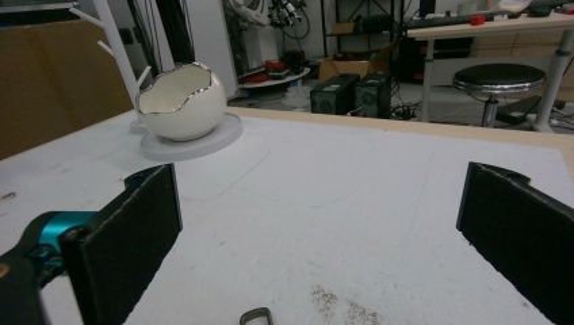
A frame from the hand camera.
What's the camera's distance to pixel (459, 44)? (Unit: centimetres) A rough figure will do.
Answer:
235 cm from the camera.
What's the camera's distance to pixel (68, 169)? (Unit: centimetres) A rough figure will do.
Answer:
46 cm from the camera.
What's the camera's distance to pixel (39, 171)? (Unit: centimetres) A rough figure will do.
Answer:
47 cm from the camera.
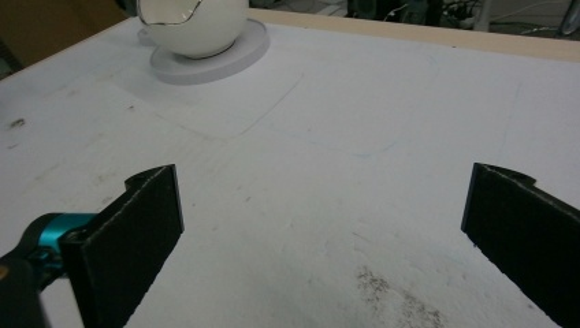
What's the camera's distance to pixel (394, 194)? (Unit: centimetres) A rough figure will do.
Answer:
21 cm from the camera.
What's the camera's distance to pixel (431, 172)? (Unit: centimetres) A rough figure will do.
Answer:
22 cm from the camera.
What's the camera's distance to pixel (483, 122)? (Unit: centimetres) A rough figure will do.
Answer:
25 cm from the camera.
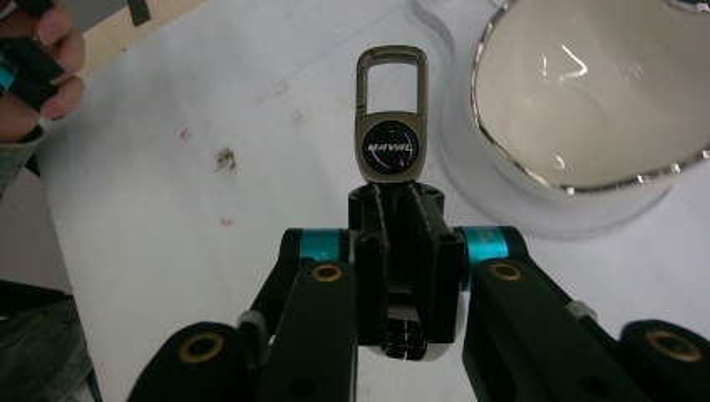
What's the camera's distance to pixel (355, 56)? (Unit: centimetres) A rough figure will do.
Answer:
31 cm from the camera.
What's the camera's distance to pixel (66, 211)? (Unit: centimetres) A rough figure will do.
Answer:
33 cm from the camera.
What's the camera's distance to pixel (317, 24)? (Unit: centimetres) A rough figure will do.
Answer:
33 cm from the camera.
